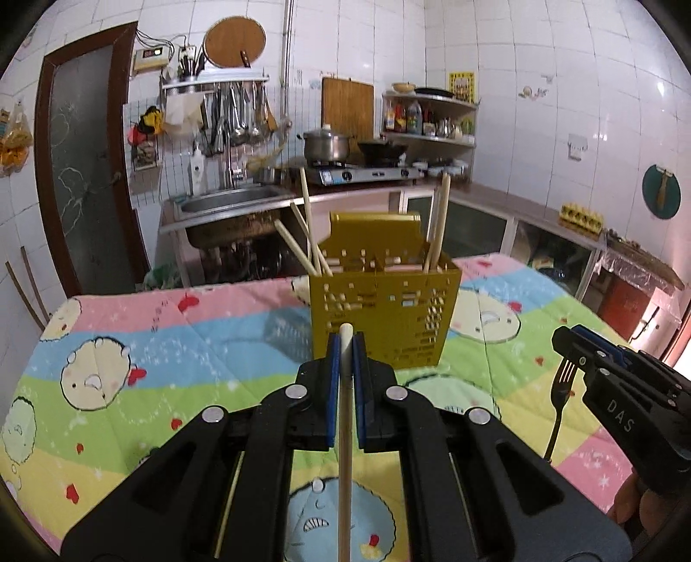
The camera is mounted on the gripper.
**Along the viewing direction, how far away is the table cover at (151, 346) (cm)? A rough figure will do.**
29 centimetres

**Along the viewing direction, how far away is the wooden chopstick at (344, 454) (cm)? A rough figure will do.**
10 centimetres

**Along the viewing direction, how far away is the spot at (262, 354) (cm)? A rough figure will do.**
30 centimetres

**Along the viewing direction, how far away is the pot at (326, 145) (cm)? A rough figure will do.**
122 centimetres

